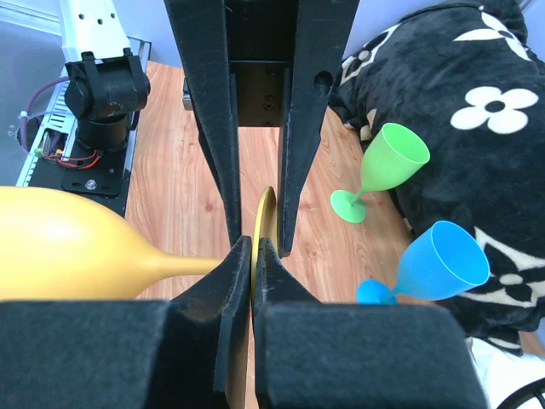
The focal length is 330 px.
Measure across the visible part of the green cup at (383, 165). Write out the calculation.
Physical span ≈ 18.4 cm
Edges: (336, 213), (415, 134)
Apparent span = √((415 - 336)² + (213 - 134)²) = 112 px
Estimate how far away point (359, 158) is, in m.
0.718
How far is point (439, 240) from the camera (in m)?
0.426
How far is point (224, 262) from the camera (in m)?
0.110
